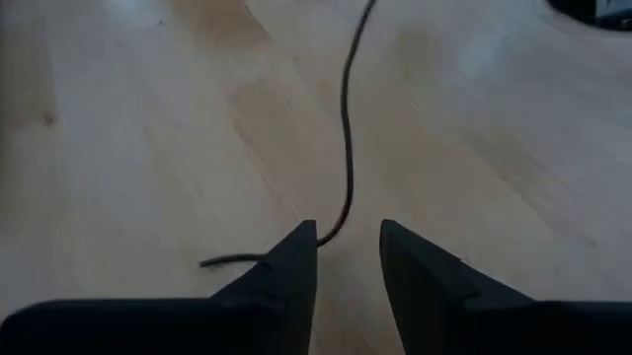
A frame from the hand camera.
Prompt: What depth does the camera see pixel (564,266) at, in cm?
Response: I'd estimate 11.7 cm.

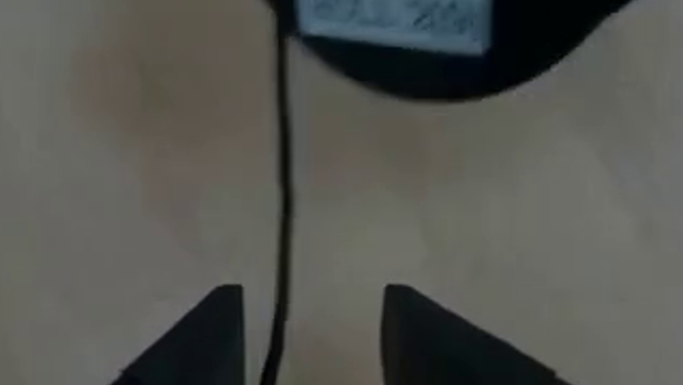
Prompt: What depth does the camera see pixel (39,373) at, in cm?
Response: I'd estimate 13.2 cm.

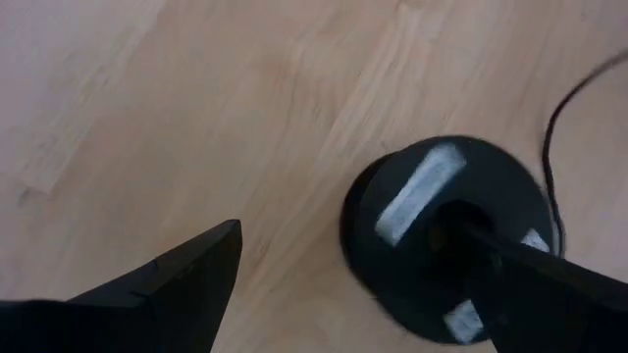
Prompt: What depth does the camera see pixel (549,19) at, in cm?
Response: I'd estimate 14.7 cm.

